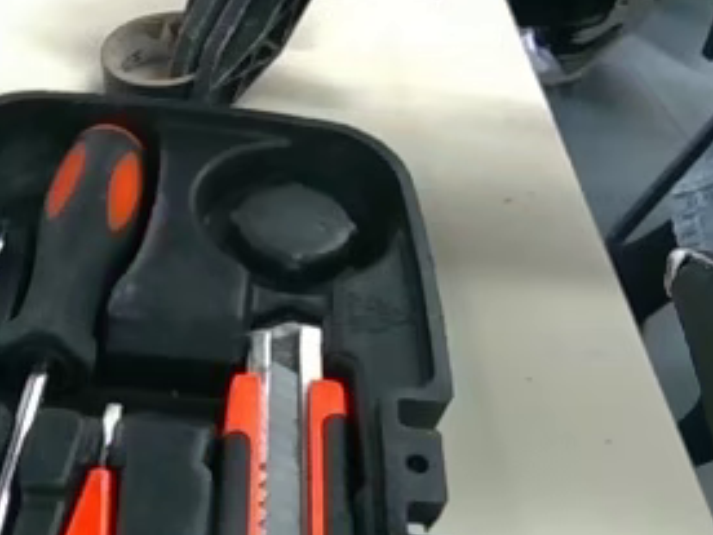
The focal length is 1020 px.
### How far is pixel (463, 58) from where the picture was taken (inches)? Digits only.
15.9

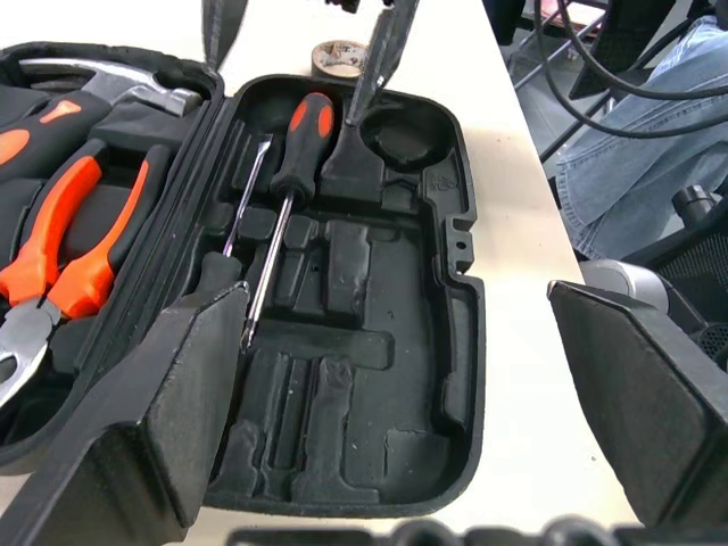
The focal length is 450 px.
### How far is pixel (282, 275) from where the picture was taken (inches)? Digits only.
8.4

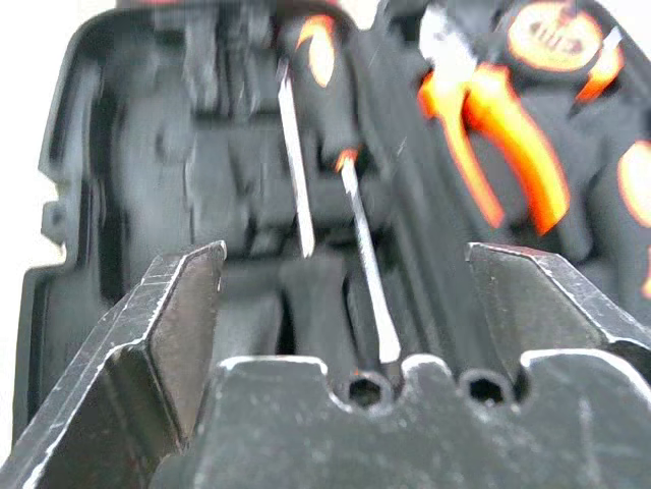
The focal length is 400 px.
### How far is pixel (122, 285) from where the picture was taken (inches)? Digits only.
6.2

